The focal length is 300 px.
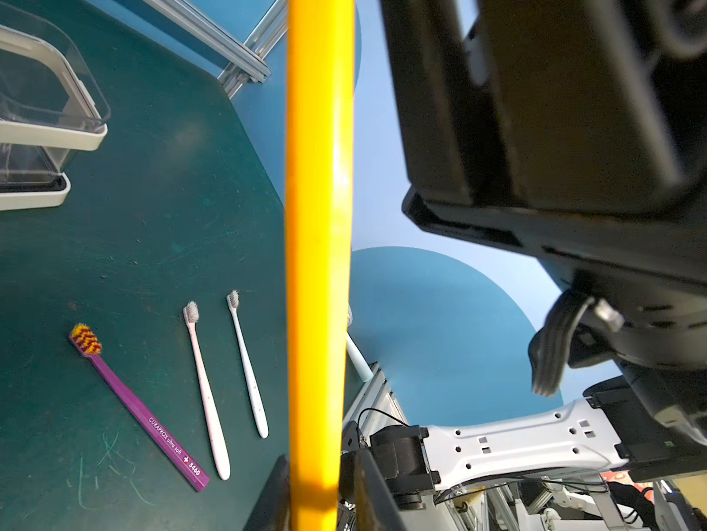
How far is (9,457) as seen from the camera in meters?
0.164

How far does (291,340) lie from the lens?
0.199 feet

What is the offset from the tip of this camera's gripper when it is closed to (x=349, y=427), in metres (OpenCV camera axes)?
(0.001, 0.197, 0.393)

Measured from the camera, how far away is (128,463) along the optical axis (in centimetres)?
21.7

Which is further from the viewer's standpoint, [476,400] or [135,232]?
[476,400]

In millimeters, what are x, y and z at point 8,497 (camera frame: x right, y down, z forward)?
(-220, 137, 156)

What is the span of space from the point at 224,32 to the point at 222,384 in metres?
0.603

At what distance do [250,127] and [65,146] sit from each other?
0.505m

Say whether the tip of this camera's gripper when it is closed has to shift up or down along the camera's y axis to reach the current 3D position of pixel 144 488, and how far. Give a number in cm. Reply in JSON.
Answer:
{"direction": "down", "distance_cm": 11.6}

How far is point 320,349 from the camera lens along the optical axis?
0.060 metres

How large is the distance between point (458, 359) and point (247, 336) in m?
0.467

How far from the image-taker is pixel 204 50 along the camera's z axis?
0.590 meters

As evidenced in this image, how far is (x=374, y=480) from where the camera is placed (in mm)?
76

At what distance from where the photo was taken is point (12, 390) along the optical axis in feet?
0.589

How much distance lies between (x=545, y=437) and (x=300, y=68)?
423mm

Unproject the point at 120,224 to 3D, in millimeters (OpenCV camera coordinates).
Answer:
(-257, -42, 304)

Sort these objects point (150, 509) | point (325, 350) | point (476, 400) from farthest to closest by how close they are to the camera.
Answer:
point (476, 400) > point (150, 509) > point (325, 350)

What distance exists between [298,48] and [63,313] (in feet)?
0.993

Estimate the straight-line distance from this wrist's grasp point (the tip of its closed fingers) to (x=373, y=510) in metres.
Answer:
0.029

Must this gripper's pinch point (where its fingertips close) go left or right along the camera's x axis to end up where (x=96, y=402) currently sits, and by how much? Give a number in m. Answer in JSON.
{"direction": "left", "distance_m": 0.203}

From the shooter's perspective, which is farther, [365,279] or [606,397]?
[365,279]

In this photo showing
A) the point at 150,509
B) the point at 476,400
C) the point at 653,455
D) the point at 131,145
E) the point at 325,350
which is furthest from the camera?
the point at 476,400

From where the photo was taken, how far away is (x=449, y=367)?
66.4 centimetres

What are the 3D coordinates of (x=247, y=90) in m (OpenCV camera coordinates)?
(-0.240, -0.362, 0.668)

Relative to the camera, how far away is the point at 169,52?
53.1cm

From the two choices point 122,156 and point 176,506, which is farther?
point 122,156

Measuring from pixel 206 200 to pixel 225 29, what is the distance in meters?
0.356
